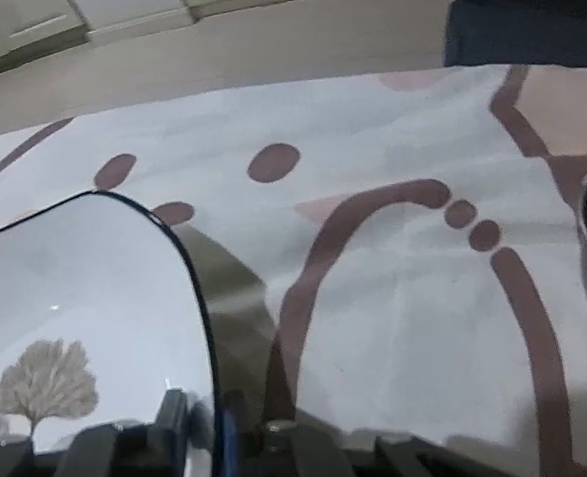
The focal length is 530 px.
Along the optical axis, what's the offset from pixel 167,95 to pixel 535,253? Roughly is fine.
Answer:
roughly -1430 mm
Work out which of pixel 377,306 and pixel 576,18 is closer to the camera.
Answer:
pixel 377,306
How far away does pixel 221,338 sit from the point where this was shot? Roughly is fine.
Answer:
roughly 194 mm
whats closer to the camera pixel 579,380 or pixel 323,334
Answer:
pixel 579,380
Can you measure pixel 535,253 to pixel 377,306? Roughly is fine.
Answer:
roughly 63 mm
